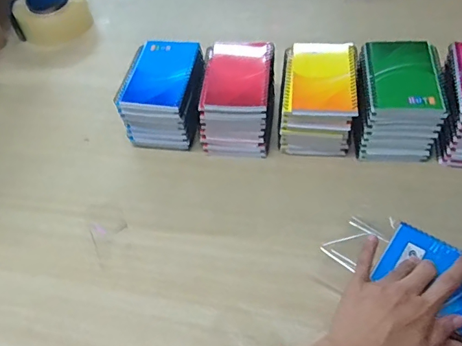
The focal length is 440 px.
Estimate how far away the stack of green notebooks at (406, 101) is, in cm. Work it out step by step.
Opposite edges: (400, 41), (400, 161)
Physical size ≈ 16.1 cm
Apparent size = 161 − 41 = 120 px
Depth = focal length × physical size ÷ apparent size = 440 × 16.1 ÷ 120 = 59.0 cm
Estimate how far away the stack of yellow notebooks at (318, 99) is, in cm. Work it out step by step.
Opposite edges: (318, 43), (318, 156)
Physical size ≈ 15.5 cm
Apparent size = 156 − 43 = 113 px
Depth = focal length × physical size ÷ apparent size = 440 × 15.5 ÷ 113 = 60.4 cm
